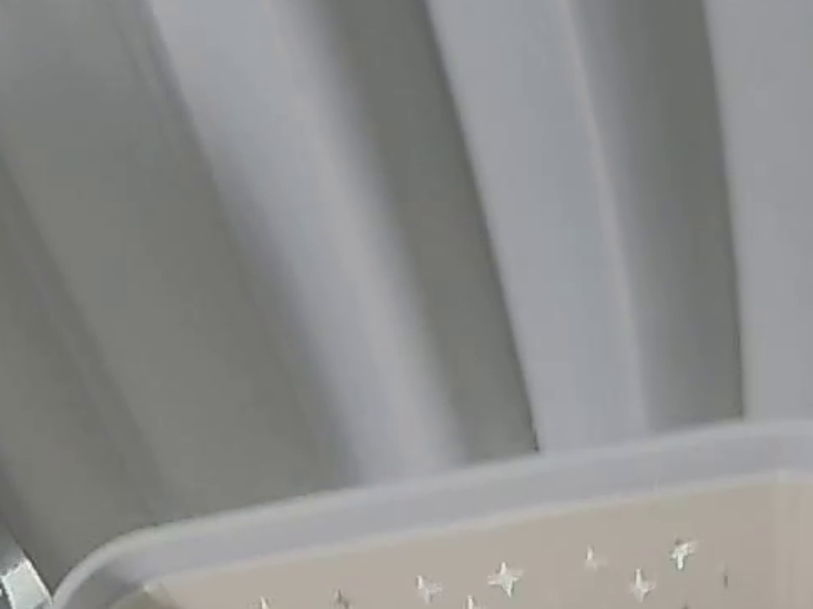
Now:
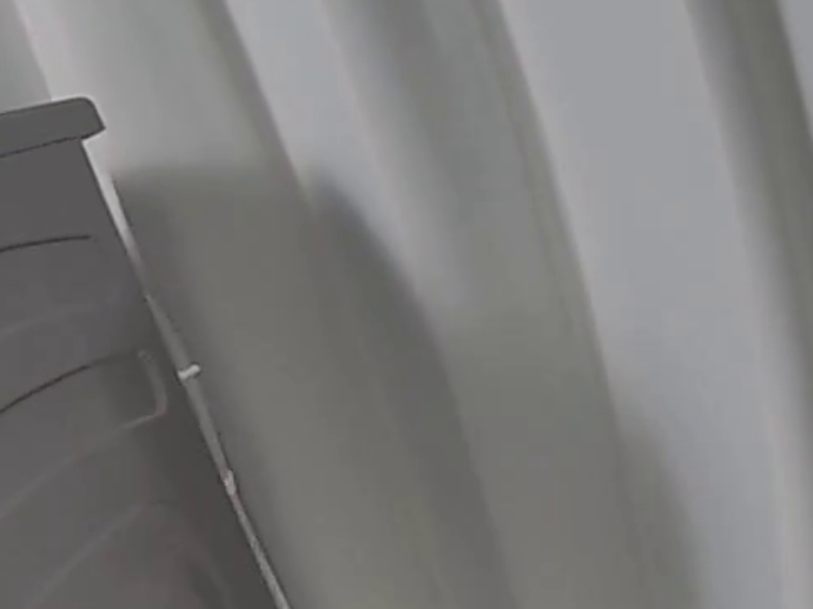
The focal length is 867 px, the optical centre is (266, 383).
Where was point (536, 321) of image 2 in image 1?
[85, 36]
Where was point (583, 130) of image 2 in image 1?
out of view
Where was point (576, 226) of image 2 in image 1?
out of view
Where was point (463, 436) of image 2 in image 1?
[7, 160]
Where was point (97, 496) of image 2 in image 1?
out of view
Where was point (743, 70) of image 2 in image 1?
out of view
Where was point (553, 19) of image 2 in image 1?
out of view
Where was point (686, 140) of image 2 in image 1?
out of view
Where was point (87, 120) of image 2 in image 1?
out of view
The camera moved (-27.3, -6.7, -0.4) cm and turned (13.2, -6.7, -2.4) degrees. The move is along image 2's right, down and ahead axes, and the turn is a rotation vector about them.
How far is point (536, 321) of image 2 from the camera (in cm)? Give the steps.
Match in image 1: (85, 36)
Lens distortion: too large to triangulate
Depth ≈ 69.1 cm
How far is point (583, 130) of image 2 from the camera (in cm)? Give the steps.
Match in image 1: out of view, so can't triangulate
Depth ≈ 63.3 cm
